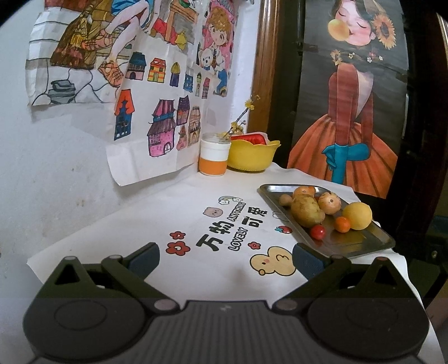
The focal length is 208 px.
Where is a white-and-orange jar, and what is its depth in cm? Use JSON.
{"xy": [213, 158], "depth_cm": 55.2}
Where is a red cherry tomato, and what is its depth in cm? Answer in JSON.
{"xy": [318, 232], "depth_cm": 31.2}
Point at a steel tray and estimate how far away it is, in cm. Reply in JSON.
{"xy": [372, 244], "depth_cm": 30.7}
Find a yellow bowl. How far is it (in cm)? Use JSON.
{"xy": [251, 155], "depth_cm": 60.4}
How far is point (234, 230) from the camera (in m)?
0.32
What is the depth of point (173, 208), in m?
0.36
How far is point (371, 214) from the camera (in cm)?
33.5
